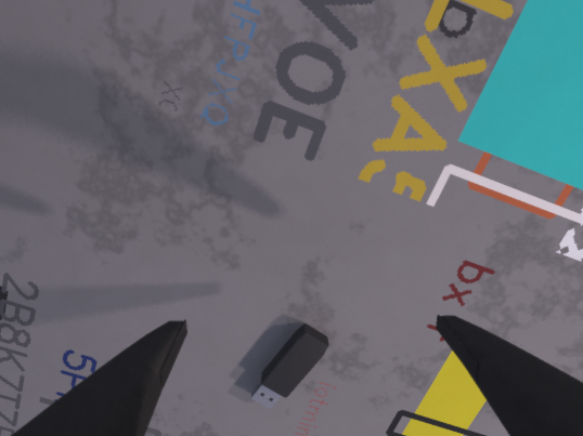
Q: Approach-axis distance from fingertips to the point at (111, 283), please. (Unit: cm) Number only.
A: 4.8
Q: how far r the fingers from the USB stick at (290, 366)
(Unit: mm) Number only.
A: 59
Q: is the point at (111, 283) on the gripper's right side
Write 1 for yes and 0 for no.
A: 0
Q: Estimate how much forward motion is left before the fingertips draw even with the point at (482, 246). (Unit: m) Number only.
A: 0.042
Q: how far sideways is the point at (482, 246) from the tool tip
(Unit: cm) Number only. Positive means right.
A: 8.0
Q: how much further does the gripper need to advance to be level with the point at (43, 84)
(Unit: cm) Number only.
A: 4.6
